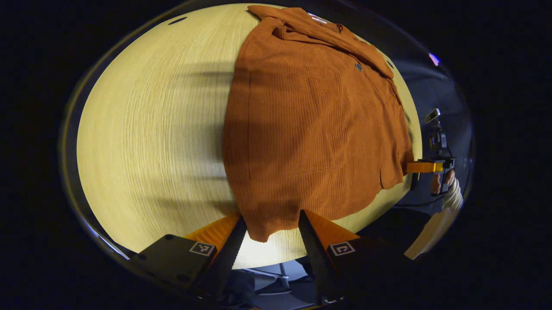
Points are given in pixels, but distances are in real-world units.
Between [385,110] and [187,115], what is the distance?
34.0 cm

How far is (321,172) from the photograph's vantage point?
15.6cm

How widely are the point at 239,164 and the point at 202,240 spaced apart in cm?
8.4

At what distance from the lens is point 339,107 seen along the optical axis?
16.3 centimetres

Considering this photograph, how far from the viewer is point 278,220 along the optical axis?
14.3 cm

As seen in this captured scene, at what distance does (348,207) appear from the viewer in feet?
0.588

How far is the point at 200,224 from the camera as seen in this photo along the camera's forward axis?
0.119m

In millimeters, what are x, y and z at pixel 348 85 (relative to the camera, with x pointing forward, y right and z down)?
(169, 117, -131)

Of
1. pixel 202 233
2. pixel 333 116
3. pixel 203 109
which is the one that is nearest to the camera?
pixel 202 233

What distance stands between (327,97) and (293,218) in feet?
0.590

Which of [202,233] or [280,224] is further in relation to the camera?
[280,224]

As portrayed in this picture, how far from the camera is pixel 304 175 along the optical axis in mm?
149

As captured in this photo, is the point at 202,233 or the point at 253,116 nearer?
the point at 202,233

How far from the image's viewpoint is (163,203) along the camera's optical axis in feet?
0.345

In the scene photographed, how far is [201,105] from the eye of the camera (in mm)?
115

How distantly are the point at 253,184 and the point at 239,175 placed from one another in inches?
0.67

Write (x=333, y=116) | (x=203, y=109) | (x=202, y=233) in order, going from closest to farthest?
(x=202, y=233) → (x=203, y=109) → (x=333, y=116)

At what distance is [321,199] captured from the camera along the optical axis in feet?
0.520

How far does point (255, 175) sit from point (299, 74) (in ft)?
0.486

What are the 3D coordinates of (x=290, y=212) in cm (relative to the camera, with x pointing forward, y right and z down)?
(14.6, 1.8, 7.1)

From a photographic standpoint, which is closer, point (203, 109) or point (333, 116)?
point (203, 109)

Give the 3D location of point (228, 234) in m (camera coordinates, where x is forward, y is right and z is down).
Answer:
(0.087, -0.036, 0.068)

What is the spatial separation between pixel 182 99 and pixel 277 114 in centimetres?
10.3
